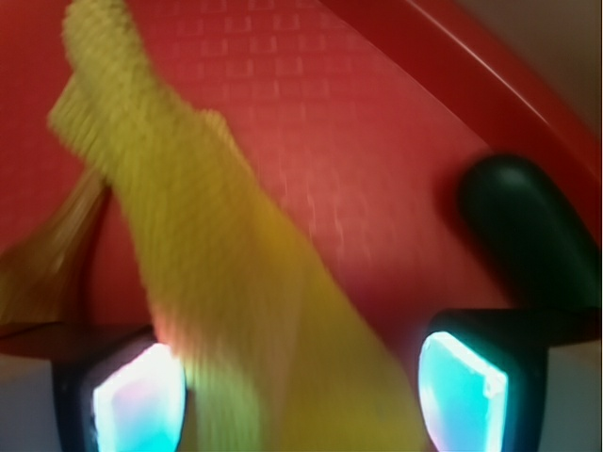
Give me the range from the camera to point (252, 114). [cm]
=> around 13.7 cm
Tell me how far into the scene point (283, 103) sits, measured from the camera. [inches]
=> around 5.4 in
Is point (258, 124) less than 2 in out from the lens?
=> no
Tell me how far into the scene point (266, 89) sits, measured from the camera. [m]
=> around 0.139 m
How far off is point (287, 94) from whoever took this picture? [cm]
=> around 13.9 cm
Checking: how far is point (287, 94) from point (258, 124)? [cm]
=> around 2.0 cm
